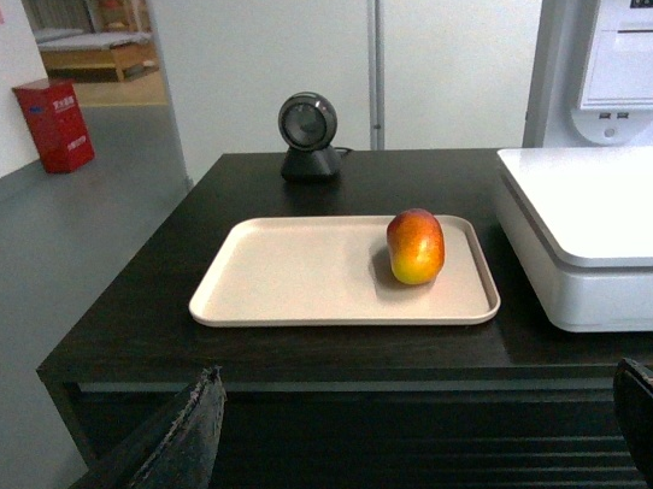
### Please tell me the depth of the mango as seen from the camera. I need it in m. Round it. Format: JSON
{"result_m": 0.48}

